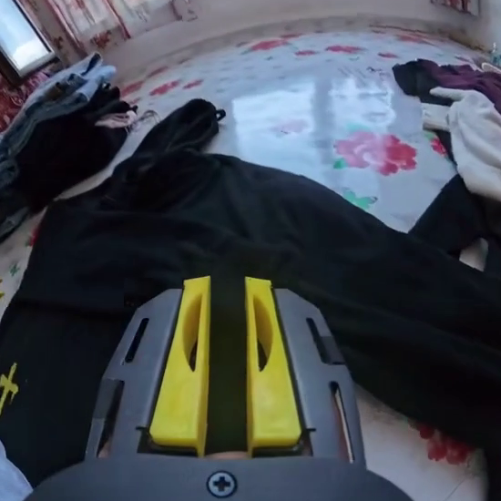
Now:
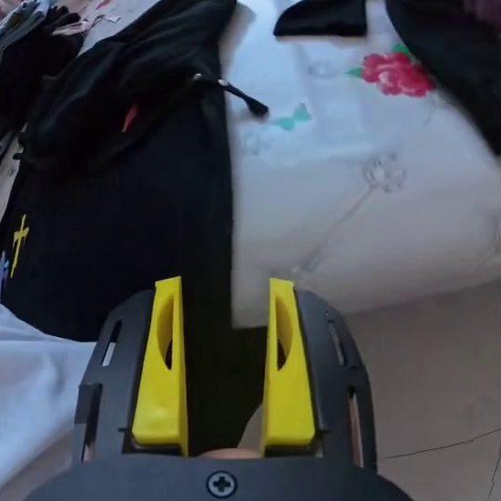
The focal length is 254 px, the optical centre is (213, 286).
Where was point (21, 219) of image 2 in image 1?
[10, 366]
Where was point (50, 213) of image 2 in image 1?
[44, 398]
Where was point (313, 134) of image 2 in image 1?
hidden
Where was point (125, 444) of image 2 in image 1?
on the gripper
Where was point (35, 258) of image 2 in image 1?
[22, 433]
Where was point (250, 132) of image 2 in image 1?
hidden
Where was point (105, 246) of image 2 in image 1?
out of view
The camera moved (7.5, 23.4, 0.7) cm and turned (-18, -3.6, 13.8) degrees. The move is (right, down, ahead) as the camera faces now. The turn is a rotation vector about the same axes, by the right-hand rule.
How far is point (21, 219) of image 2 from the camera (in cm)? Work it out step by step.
Match in image 1: (10, 366)
Lens distortion: too large to triangulate
Estimated depth ≈ 42.3 cm
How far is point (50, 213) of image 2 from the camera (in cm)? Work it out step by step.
Match in image 1: (44, 398)
Lens distortion: too large to triangulate
Estimated depth ≈ 36.4 cm
